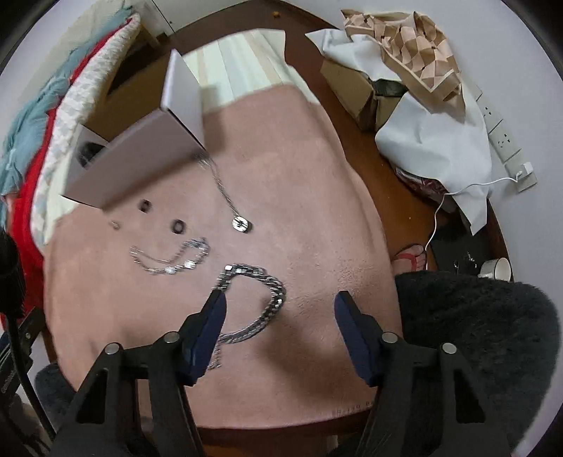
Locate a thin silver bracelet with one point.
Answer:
[170,263]

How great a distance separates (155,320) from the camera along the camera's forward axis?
17.8cm

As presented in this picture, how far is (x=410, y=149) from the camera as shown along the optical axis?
456 mm

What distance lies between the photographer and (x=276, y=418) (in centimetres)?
14.2

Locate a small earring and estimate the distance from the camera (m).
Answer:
(114, 224), 0.208 m

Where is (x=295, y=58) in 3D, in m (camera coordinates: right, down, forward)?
(0.075, -0.869, 0.771)

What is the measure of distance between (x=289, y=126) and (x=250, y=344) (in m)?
0.196

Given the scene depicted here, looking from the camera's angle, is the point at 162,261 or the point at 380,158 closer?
the point at 162,261

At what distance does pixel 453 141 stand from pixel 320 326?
0.579m

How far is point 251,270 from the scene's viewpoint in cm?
16.9

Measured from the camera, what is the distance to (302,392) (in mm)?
144

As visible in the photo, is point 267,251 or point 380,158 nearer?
point 267,251

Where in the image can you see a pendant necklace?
(241,224)

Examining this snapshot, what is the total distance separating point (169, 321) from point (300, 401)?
0.137 m

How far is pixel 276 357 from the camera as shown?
153 mm

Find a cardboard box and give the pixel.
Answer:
(352, 91)

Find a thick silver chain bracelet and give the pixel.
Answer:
[277,297]

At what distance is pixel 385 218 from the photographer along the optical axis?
574 millimetres

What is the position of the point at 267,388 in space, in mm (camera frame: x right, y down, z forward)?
(-10, 124, 149)

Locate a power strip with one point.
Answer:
(503, 137)

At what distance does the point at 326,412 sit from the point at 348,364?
0.050m

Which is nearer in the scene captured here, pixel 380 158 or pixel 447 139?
pixel 447 139

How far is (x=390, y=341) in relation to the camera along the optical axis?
0.227 feet
